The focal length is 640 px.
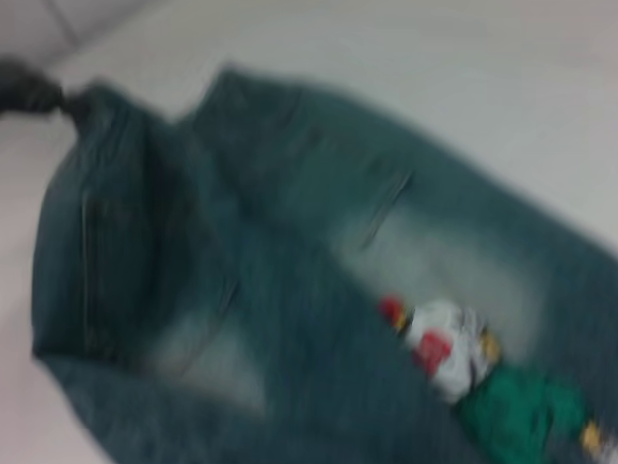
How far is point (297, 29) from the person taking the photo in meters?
0.67

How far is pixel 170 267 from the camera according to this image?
0.46 metres

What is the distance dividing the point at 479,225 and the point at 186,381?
0.657 feet

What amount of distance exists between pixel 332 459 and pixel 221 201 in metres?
0.23

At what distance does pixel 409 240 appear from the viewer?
1.329 feet

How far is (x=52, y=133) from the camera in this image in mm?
682

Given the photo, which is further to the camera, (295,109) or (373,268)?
(295,109)

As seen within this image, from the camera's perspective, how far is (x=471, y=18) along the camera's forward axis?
0.57 meters

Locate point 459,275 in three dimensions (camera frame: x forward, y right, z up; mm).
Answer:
(373, 87, -25)

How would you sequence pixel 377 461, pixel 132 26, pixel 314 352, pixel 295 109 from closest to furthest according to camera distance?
pixel 377 461 → pixel 314 352 → pixel 295 109 → pixel 132 26

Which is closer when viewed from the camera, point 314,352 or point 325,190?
point 314,352

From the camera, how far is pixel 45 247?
0.41 meters

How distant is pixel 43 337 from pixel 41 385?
52mm

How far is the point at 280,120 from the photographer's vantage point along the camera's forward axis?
0.54 meters

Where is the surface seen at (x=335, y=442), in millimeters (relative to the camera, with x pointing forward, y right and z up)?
(319, 13, -104)

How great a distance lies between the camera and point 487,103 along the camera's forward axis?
0.48m

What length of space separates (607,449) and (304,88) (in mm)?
383

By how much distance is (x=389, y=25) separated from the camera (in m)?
0.61

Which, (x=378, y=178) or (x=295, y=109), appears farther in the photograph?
(x=295, y=109)

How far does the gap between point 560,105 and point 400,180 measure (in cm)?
12.2

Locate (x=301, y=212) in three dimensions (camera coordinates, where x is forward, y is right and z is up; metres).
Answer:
(0.458, -0.005, 0.014)

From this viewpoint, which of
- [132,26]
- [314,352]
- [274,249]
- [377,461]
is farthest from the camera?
[132,26]

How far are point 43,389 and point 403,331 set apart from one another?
0.789 ft
